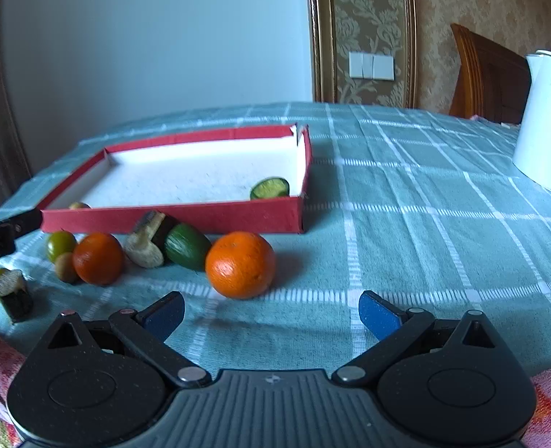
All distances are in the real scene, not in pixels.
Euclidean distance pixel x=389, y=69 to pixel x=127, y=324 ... 102 centimetres
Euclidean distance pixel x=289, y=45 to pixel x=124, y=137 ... 60 centimetres
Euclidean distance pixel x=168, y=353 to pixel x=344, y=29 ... 96 centimetres
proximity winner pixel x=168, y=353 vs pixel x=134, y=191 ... pixel x=168, y=353
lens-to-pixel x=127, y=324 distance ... 8 centimetres
